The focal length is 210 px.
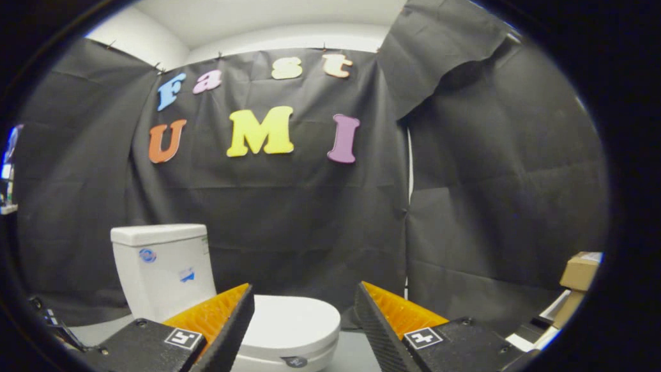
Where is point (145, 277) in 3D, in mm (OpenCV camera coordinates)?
(-455, 248, 296)

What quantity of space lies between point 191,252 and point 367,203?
92.8 cm

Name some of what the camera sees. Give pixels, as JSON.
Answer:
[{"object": "white ceiling", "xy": [289, 18]}, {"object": "cardboard box", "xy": [580, 273]}, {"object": "white toilet", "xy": [290, 323]}]

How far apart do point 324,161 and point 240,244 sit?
0.739 meters

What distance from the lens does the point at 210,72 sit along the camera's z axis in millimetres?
1169

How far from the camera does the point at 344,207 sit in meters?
1.168

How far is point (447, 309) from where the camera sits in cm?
58.8

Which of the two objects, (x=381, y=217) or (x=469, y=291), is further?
(x=381, y=217)

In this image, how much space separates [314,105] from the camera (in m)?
1.160

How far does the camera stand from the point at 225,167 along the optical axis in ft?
3.608

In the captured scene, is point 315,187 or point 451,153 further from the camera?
point 315,187

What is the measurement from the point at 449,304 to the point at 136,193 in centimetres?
195.5

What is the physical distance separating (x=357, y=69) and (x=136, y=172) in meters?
1.778

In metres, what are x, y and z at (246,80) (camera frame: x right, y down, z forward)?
(-0.555, -0.883, 1.184)

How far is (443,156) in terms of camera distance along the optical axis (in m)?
0.815

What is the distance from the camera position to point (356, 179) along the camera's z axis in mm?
1170

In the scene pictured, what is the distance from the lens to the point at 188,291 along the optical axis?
17.73 inches
